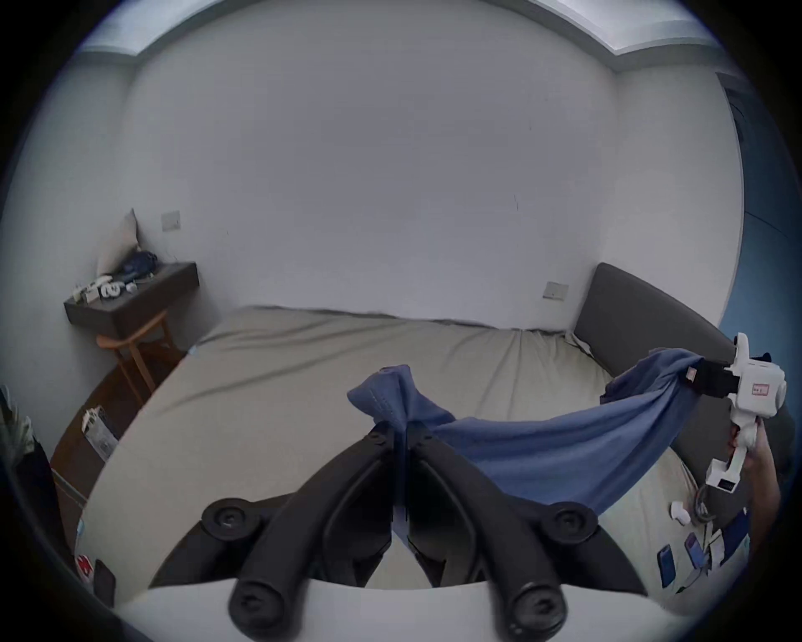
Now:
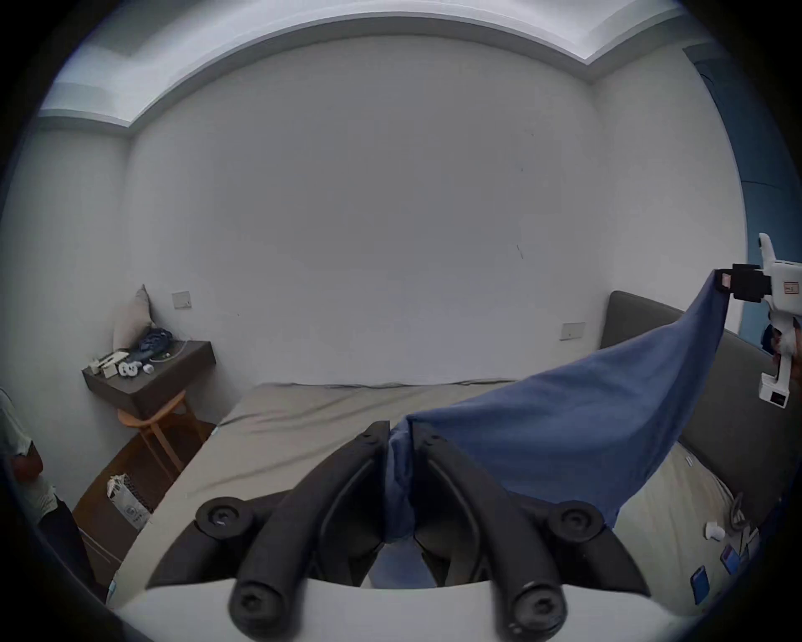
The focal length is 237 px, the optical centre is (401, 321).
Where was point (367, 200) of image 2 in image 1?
[373, 130]
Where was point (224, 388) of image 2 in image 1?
[204, 313]
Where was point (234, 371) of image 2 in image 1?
[216, 294]
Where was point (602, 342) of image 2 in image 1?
[583, 307]
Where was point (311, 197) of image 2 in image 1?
[318, 122]
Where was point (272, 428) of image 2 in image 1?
[251, 345]
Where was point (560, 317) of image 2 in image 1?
[545, 274]
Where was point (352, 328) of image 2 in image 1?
[341, 252]
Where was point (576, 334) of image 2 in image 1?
[559, 295]
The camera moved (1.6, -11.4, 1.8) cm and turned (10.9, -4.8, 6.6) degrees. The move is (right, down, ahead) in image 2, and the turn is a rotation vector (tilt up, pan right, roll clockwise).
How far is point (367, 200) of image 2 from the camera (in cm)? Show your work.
Same point in image 1: (373, 130)
Lens distortion: too large to triangulate
Depth by eye ~ 89.3 cm
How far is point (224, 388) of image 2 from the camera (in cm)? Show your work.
Same point in image 1: (204, 313)
Lens distortion: too large to triangulate
Depth by eye ~ 115.6 cm
